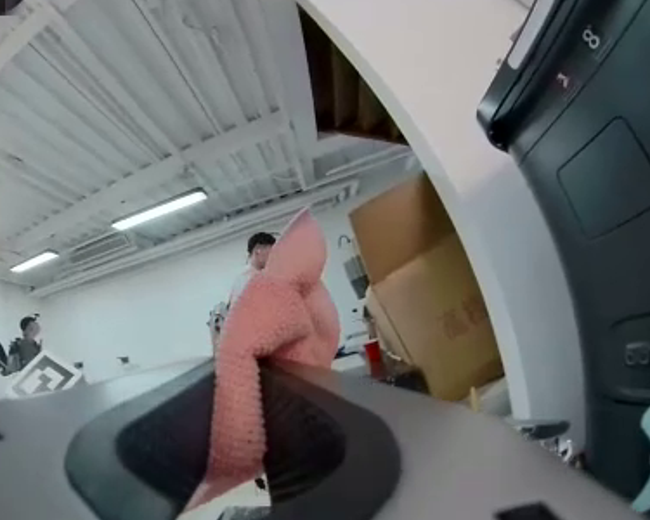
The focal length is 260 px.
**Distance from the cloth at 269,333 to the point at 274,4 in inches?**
69.9 inches

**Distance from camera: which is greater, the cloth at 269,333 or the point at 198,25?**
My answer is the point at 198,25.

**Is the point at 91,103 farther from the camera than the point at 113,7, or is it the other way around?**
The point at 91,103 is further away.

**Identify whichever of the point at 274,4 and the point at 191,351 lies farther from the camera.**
The point at 191,351, it's more distant.

